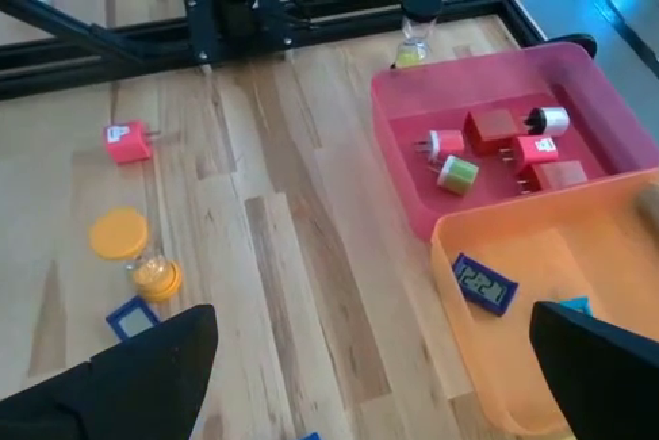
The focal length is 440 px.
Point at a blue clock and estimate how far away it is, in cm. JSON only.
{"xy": [487, 289], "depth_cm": 41.1}
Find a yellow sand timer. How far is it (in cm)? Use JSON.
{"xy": [121, 243], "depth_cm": 33.2}
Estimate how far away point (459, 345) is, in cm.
39.0
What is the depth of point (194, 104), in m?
0.53
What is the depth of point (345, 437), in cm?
36.2
